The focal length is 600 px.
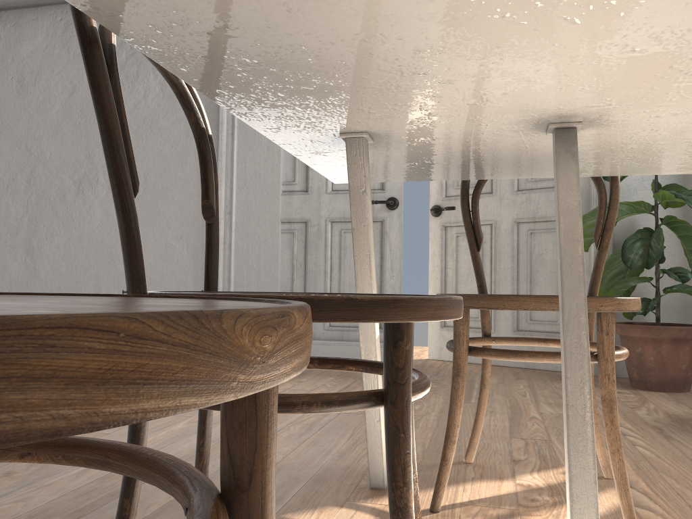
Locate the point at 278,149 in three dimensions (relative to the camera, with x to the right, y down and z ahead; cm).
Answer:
(-44, -74, 385)

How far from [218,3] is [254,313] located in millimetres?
515

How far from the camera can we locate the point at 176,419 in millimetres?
2053

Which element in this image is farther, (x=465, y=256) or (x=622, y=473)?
(x=465, y=256)

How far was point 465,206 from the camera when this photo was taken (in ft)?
5.31

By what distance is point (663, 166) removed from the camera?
1372mm

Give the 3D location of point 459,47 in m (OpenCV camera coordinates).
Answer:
(0.14, -0.26, 0.72)

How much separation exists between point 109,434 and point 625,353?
1.47m

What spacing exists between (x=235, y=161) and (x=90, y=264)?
126 centimetres

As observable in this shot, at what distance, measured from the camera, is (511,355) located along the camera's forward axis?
120 cm

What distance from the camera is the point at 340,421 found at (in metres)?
2.08

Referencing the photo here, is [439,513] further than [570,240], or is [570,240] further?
[439,513]

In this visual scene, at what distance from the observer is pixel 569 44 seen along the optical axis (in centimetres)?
71

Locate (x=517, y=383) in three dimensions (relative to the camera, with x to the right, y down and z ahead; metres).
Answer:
(0.86, 0.59, 3.00)

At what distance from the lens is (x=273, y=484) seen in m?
0.35

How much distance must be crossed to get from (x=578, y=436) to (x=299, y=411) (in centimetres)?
43

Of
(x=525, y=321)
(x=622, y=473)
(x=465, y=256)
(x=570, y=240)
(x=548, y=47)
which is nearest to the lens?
(x=548, y=47)

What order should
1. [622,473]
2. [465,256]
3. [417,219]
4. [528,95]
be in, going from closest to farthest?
[528,95]
[622,473]
[465,256]
[417,219]

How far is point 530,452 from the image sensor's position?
5.62 ft

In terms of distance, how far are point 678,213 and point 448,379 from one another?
5.13ft

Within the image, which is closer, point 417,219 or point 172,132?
point 172,132

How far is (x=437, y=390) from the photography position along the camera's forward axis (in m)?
2.75

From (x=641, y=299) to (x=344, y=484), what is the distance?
6.83 ft
